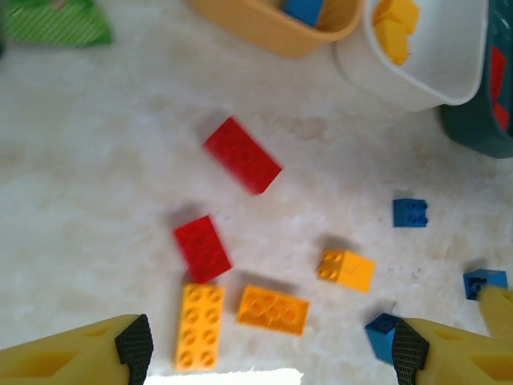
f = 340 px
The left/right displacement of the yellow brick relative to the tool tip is 56 millimeters left.
